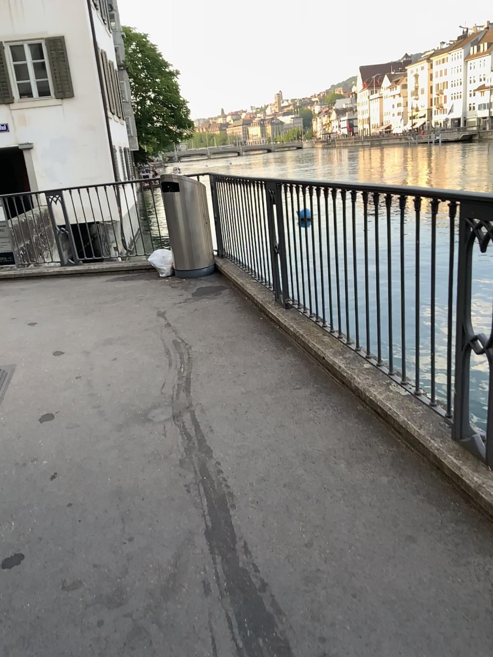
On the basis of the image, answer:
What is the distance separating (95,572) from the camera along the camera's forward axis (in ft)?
6.41

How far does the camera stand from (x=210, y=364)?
12.1ft

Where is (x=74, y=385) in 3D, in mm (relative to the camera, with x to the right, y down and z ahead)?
(-1138, 384, 3594)

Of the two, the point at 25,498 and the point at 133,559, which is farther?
the point at 25,498

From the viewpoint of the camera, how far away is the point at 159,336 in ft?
14.3

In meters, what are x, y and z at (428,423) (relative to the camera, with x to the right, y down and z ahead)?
(0.80, 0.43, 2.40)

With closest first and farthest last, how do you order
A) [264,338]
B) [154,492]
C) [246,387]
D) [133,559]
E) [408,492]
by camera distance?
[133,559] → [408,492] → [154,492] → [246,387] → [264,338]

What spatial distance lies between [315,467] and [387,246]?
3.40 ft

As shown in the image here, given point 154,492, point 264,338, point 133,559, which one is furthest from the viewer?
point 264,338

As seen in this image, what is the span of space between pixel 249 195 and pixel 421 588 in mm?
3631

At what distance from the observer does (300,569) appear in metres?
1.87

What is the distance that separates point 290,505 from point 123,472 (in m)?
0.83

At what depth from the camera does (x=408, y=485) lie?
2.24m

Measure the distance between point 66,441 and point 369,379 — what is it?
1.66m

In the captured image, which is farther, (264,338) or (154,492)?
(264,338)

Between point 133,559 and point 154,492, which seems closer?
point 133,559

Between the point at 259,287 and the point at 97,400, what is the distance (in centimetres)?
201

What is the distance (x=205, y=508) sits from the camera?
7.34 feet

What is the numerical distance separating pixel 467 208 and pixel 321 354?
172 centimetres

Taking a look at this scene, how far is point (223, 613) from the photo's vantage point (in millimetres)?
1723

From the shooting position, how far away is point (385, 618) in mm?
1642

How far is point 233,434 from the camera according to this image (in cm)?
278

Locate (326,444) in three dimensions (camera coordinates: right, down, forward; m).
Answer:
(0.38, 0.56, 2.61)
